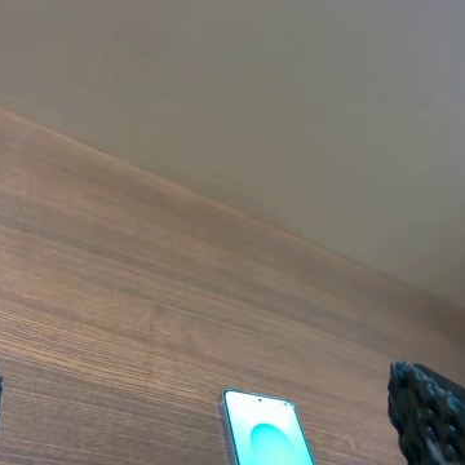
Give the distance from the end effector fingertips to the phone at (262, 428).
A) 10.1 in
B) 6.1 in
Answer: A
